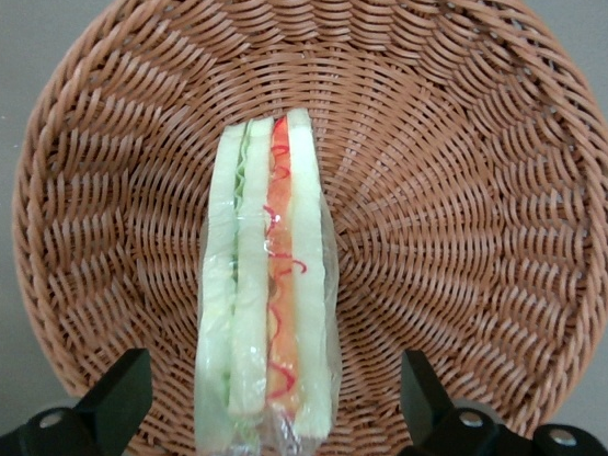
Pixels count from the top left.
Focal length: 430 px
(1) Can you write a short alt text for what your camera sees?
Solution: A wrapped sandwich lies in a round woven basket between two dark gripper fingers.
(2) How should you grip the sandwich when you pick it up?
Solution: Gently by its sides, without squashing it
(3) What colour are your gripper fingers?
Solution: Black
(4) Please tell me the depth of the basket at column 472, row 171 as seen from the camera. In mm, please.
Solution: 232 millimetres
